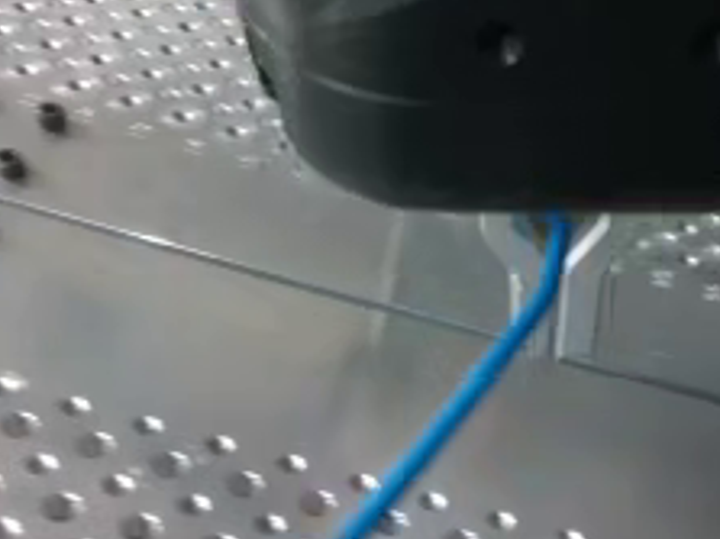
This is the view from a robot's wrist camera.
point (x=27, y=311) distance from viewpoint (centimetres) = 30.1
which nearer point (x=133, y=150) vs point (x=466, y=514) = point (x=466, y=514)
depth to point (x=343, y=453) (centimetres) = 28.0
